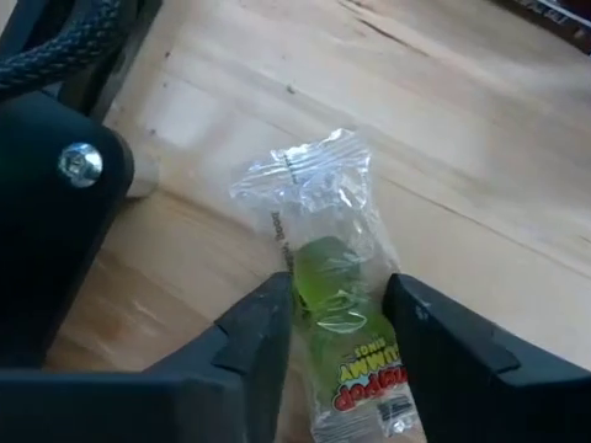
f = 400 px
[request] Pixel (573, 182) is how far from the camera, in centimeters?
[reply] 10.1 centimeters or so.
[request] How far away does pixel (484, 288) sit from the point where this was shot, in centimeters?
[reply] It's about 10.5 centimeters away.
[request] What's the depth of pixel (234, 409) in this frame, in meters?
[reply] Estimated at 0.052 meters.
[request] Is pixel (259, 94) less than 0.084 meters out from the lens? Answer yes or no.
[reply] No
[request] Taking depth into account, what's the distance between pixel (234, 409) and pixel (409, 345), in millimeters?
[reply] roughly 53 millimeters
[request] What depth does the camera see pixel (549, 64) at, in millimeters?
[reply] It's 101 millimeters away.
